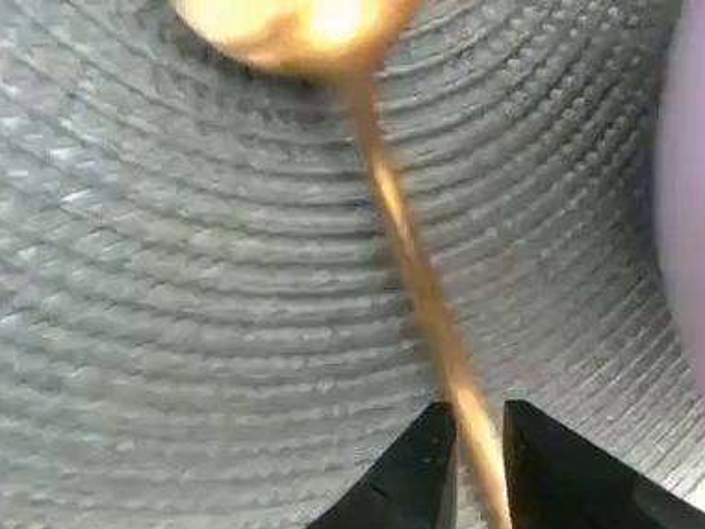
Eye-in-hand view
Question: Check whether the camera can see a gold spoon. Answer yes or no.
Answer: yes

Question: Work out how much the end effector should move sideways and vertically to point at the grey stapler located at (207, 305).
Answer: This photo doesn't show any grey stapler.

